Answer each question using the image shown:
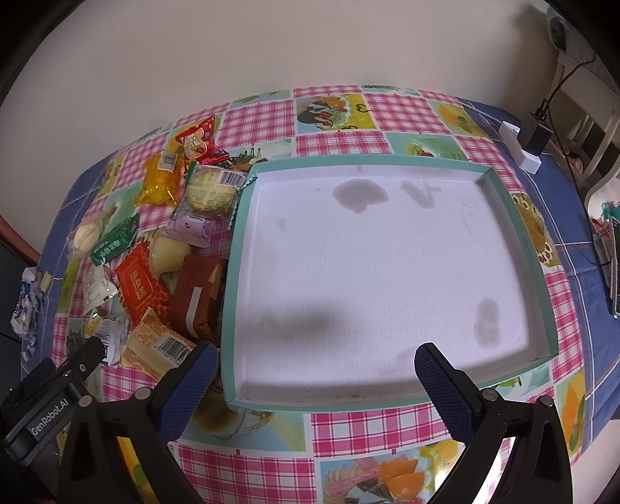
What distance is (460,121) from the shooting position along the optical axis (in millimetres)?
304

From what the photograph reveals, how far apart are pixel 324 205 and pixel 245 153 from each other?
0.154 m

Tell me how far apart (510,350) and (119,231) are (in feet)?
1.470

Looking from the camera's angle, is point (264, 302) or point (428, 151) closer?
point (264, 302)

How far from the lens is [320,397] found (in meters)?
0.164

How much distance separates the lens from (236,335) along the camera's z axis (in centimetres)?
17.8

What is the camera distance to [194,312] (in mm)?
177

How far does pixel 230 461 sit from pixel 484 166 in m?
0.405

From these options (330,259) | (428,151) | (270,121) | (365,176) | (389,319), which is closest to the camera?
(389,319)

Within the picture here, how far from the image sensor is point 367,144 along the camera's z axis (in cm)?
27.9

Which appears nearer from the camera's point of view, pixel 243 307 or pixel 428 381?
pixel 428 381

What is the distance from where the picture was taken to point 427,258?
0.202 metres

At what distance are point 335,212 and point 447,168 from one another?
14.8 centimetres

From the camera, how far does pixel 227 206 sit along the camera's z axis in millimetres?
201

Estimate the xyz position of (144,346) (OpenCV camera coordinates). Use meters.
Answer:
(-0.142, 0.062, 0.156)

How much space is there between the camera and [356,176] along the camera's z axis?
9.77 inches

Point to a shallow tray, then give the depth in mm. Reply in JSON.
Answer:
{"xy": [228, 295], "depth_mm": 178}

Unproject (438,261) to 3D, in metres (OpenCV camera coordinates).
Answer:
(0.114, -0.011, 0.200)
